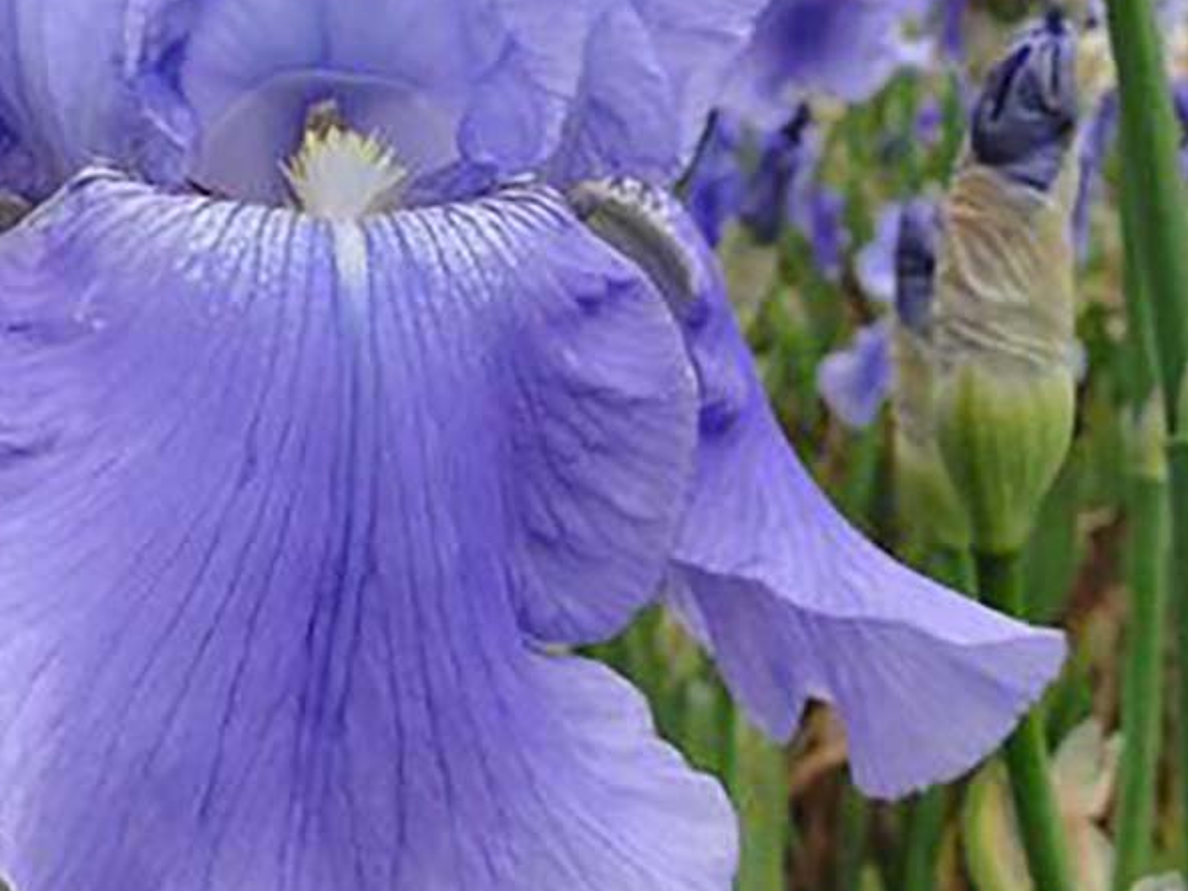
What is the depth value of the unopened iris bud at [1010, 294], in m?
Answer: 0.498 m
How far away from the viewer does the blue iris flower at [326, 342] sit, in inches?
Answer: 13.6 in
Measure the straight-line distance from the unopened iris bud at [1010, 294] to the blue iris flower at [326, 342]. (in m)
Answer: 0.171 m
